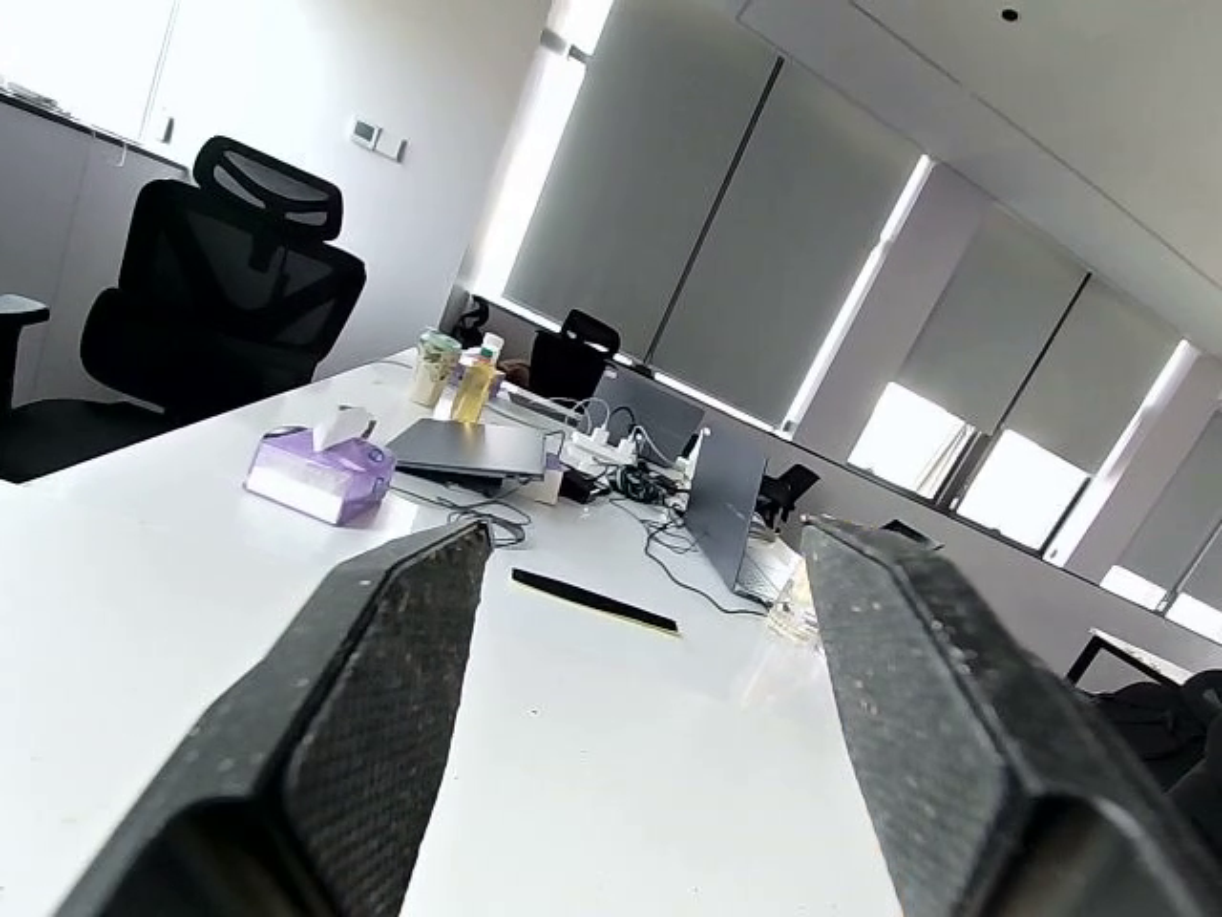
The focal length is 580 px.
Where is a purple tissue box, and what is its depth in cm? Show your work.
Location: (333, 486)
Edges: (305, 513), (331, 447)
Size in the image = √((331 - 305)² + (513 - 447)²) = 71 px
Real size ≈ 7.0 cm
Distance from the camera = focal length · real size / size in the image = 580 · 7.0 / 71 = 57.2 cm
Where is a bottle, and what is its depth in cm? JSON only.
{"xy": [478, 381], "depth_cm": 117.0}
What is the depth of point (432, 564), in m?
0.081
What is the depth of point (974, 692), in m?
0.055
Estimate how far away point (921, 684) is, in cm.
6.3
